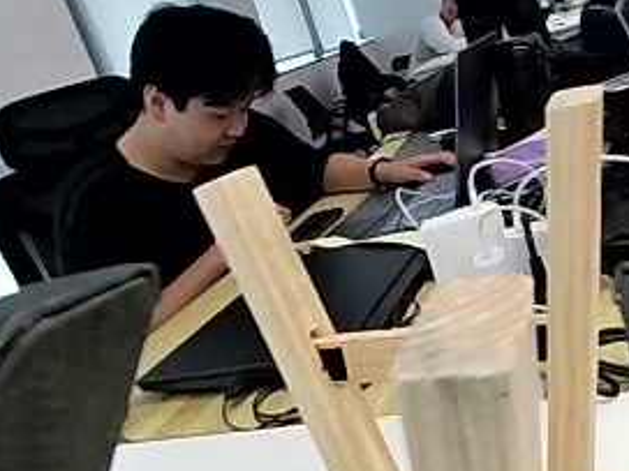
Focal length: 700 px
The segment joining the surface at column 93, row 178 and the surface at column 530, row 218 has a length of 80cm.
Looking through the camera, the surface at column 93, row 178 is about 118cm away.
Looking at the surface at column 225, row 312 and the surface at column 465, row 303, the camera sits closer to the surface at column 465, row 303.
